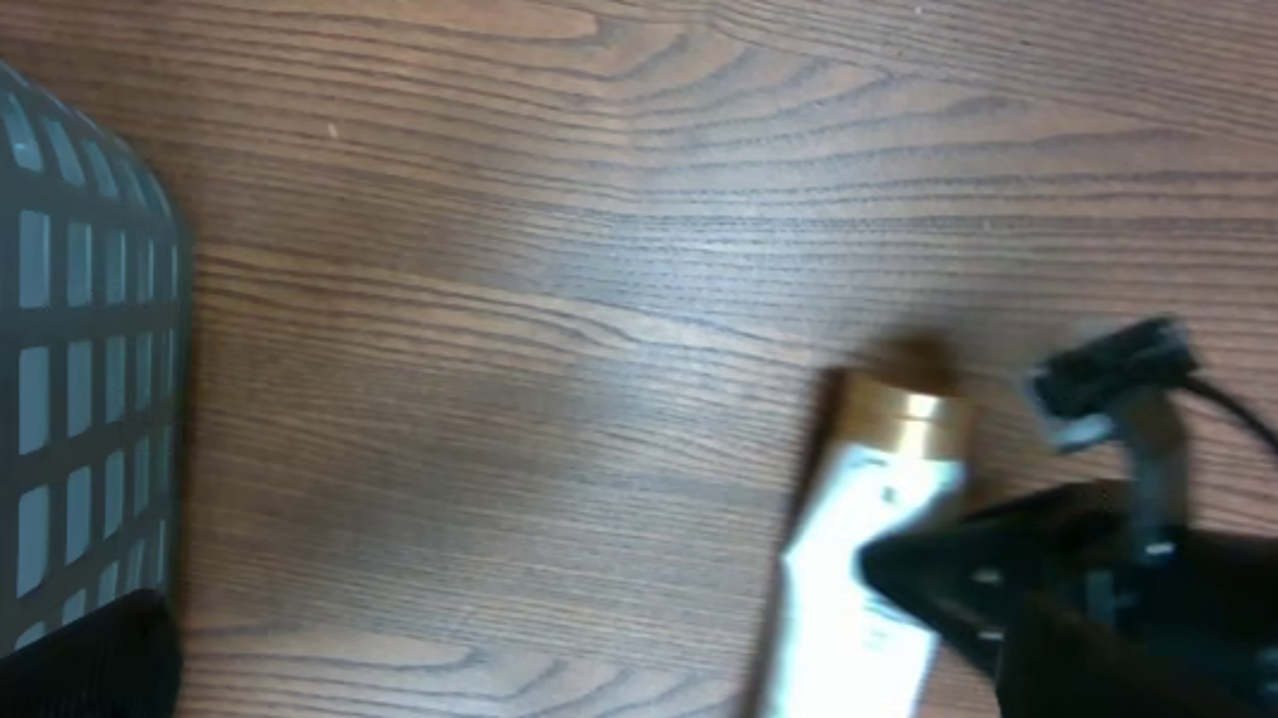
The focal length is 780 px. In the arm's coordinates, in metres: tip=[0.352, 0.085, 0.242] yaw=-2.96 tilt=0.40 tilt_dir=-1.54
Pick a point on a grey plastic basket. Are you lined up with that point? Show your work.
Grey plastic basket: pixel (3, 274)
Going straight down, the gripper lands at: (538, 405)
Gap right in the image ≈ -0.127 m
Gap up in the image ≈ 0.048 m
Image right, in the arm's axes = (cos(yaw), sin(yaw)) = (cos(-2.96), sin(-2.96)) = (-0.984, -0.181)
Image up, in the arm's axes = (-sin(yaw), cos(yaw)) = (0.181, -0.984)
Move = gap right × image right + gap up × image up = -0.127 × (-0.984, -0.181) + 0.048 × (0.181, -0.984) = (0.134, -0.024) m
New position = tip + move = (0.352, 0.085) + (0.134, -0.024) = (0.486, 0.061) m
Length of the move = √(0.134² + (-0.024)²) = 0.136 m
Lined up (within 0.02 m)? 0.136 ≥ 0.02, so no
